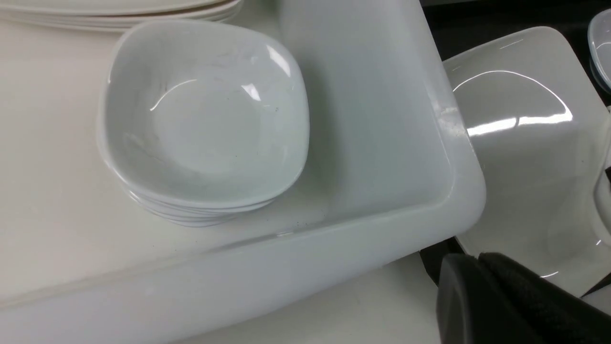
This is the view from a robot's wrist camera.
### Measured side to side, is the small white dish located at (204,120) larger than 7 cm? Write 1 for yes and 0 for no.
1

### How far away from the viewer does the small white dish located at (204,120) sit (centimeters)? Just the number.
28.2

